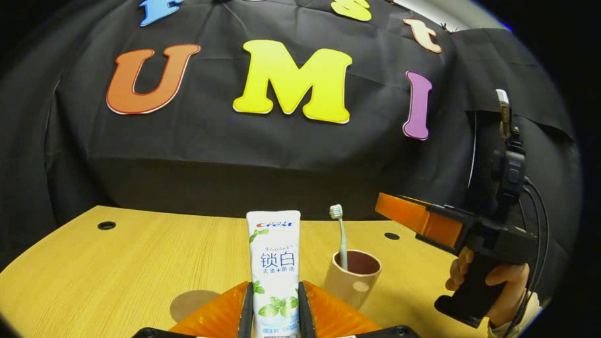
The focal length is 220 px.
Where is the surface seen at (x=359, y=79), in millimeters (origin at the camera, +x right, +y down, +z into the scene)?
(195, -334, 614)

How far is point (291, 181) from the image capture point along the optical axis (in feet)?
1.910

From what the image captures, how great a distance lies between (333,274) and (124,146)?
58.8cm

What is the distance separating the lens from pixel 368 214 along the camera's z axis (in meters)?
0.673

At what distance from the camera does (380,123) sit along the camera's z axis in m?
0.635

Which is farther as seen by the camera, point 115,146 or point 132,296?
point 115,146

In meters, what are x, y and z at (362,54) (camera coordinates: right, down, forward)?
(0.224, -0.461, 0.616)

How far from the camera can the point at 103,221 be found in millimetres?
340

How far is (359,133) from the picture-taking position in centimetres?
62.3

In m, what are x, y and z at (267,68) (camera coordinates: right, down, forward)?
(-0.085, -0.334, 0.542)

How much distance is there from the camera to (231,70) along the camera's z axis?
1.696 feet

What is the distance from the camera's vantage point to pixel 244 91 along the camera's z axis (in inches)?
20.86

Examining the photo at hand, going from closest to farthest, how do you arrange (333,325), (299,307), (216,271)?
(333,325) < (299,307) < (216,271)

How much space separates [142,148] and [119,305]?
0.438 meters

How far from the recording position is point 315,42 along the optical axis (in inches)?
22.75

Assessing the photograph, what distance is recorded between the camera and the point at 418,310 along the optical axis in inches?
9.22

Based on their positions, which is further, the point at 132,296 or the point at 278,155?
the point at 278,155

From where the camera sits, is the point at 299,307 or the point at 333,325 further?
the point at 299,307

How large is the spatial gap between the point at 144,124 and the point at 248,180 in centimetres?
34.3

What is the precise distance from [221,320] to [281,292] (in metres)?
0.041

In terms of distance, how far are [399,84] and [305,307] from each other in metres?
0.789

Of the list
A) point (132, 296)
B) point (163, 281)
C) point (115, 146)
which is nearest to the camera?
point (132, 296)

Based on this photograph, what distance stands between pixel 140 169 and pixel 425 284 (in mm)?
745
